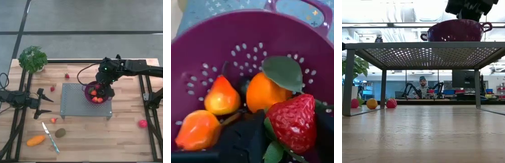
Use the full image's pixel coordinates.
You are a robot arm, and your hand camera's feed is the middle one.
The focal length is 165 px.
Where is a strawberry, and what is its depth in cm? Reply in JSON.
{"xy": [292, 122], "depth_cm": 9.0}
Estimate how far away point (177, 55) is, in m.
0.129
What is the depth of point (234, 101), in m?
0.141
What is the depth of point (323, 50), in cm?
11.9
